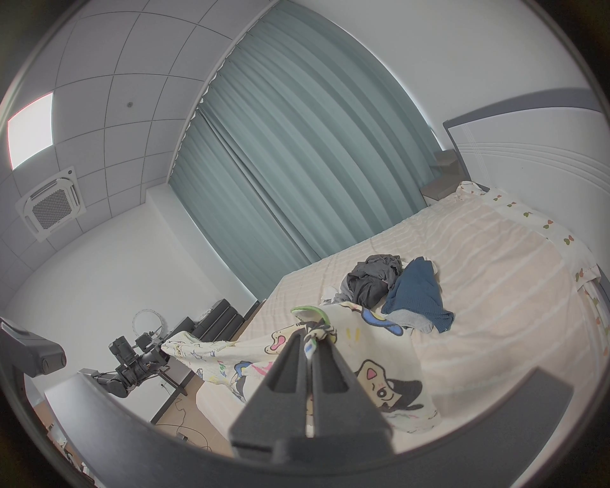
how far is the spot at pixel (425, 333) from the spot at pixel (241, 135) in real life
A: 6.6 m
B: 2.2 m
C: 1.2 m
D: 3.8 m
B: 2.2 m
Estimate how far from the lens the spot at pixel (425, 333) is.
A: 0.6 m
B: 0.4 m
B: 0.4 m
Depth reading at the spot at pixel (315, 255)?
A: 17.1 m
B: 4.0 m
C: 1.9 m
D: 8.3 m
C: 1.9 m
How far from the spot at pixel (226, 284) is the spot at pixel (254, 275)?
A: 0.3 m
B: 1.1 m
C: 0.6 m
D: 1.9 m
C: 0.6 m
How far off is the spot at pixel (226, 284) from whoever took this picture?
A: 4.9 m
B: 2.7 m
B: 2.7 m
How much distance separates the camera from the spot at pixel (176, 156)?
A: 1.1 m
B: 0.6 m
C: 0.3 m
D: 2.1 m
D: 2.1 m
I'm trying to figure out how much farther back the spot at pixel (254, 275) is than the spot at pixel (241, 135). Any idea?
A: 0.5 m
B: 1.1 m
C: 0.3 m
D: 0.1 m
B: 1.1 m
If you measured straight from the spot at pixel (179, 240) to the spot at pixel (176, 156) with a ruler, what would you get?
A: 0.5 m
B: 0.8 m
C: 1.4 m
C: 1.4 m
